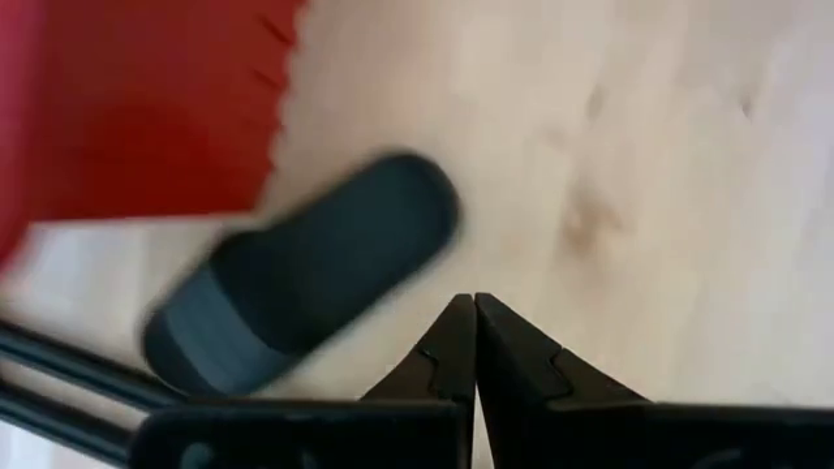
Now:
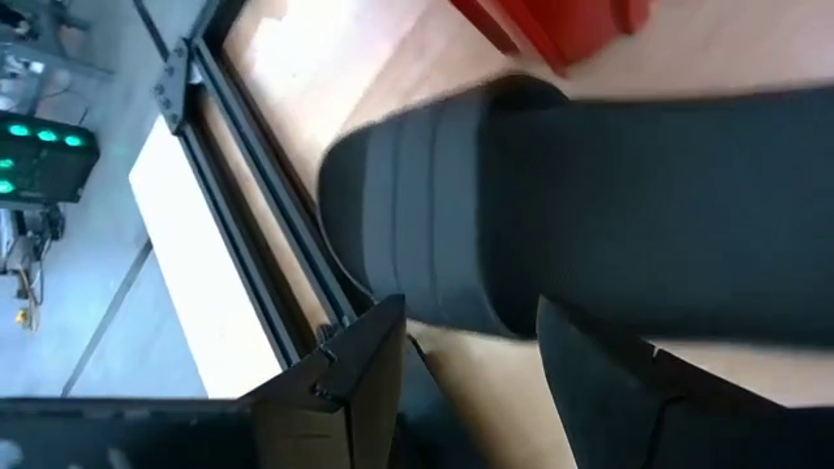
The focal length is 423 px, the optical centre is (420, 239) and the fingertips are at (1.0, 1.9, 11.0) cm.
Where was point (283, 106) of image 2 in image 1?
[67, 324]
